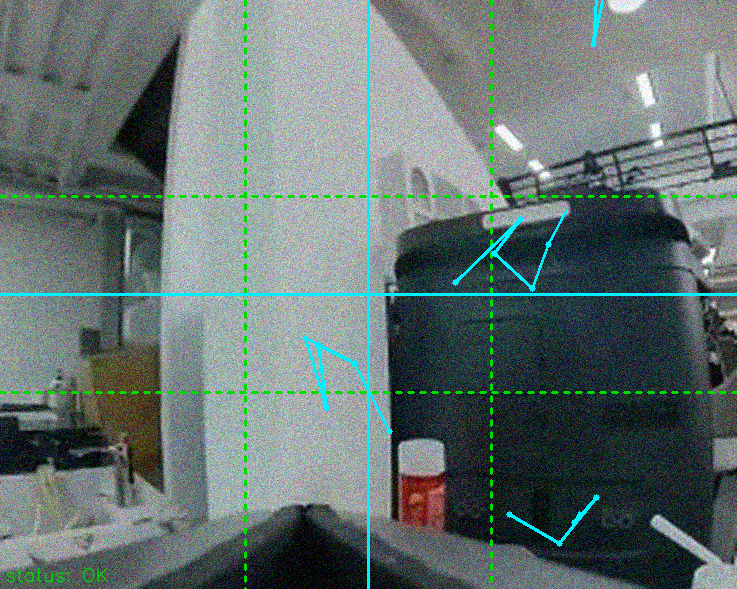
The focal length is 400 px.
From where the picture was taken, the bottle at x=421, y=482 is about 46cm away.
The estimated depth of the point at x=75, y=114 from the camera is 203cm.
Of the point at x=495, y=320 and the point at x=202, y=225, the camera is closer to the point at x=495, y=320.
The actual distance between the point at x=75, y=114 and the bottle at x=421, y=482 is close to 285cm.
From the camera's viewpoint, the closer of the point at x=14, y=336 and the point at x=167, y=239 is the point at x=167, y=239.
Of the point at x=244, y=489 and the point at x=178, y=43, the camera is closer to the point at x=244, y=489.
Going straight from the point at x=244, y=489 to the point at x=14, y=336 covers 345cm.
